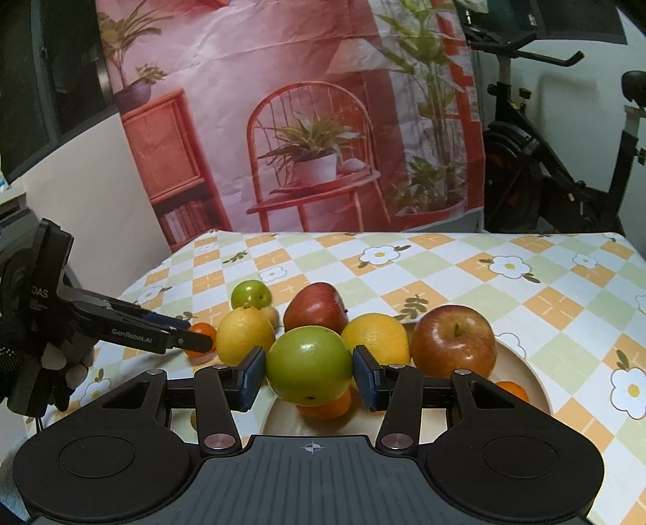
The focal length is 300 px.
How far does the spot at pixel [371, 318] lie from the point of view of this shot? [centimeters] 21.7cm
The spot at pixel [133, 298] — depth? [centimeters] 48.8cm
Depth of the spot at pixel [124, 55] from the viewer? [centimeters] 56.9cm
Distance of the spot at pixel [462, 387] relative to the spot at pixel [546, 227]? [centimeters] 133.7cm
